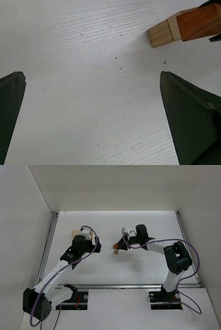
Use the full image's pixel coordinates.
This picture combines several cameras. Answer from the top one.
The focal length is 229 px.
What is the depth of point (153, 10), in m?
0.354
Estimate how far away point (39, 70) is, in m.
0.302
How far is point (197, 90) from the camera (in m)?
0.106
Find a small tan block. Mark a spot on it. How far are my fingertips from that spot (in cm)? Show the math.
Where the fingertips would meet: at (90, 76), depth ≈ 14.9 cm
Small tan block: at (160, 33), depth ≈ 30.9 cm
Ahead = object depth - fingertip depth = 30.9 - 14.9 = 16.0 cm
Right of the fingertips ≈ 8.8 cm
Down from the fingertips ≈ -4.1 cm
Total distance = sqrt(ahead^2 + right^2 + down^2) = sqrt(16.0^2 + 8.8^2 + (-4.1)^2) = 18.7 cm
